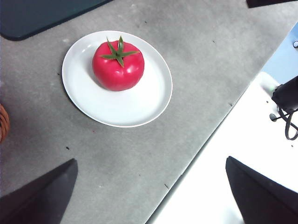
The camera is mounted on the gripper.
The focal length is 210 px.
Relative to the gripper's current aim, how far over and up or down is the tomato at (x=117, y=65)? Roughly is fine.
left 5 cm, up 3 cm
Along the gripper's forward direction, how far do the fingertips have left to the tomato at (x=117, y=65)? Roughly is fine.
21 cm
